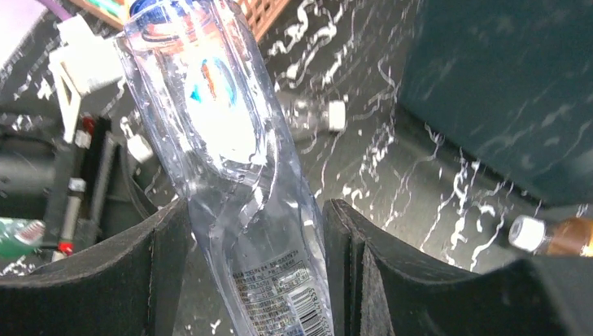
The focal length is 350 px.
Input: Estimate depth: point x=303, y=27.
A) 100.7cm
B) 47.8cm
Output: B
Input: Seen from the camera, which is farther off, point x=506, y=189 or point x=99, y=175?
A) point x=99, y=175
B) point x=506, y=189
Output: B
Input: Could you check which is nearer to the camera, point x=435, y=175 or point x=84, y=2?
A) point x=435, y=175
B) point x=84, y=2
Output: A
Input: In this photo, does point x=503, y=141 lie less than 20cm from the point the shot was taken from?
A) No
B) Yes
Output: A
Input: What's the distance from my viewpoint to point x=211, y=248?
A) 18.8cm
B) 9.2cm
C) 13.2cm
D) 6.5cm
Output: C
Input: Measure the straight-line distance from point x=506, y=189 to point x=84, y=2.
A) 62.2cm
B) 228.8cm
C) 119.3cm
D) 438.9cm
Output: A
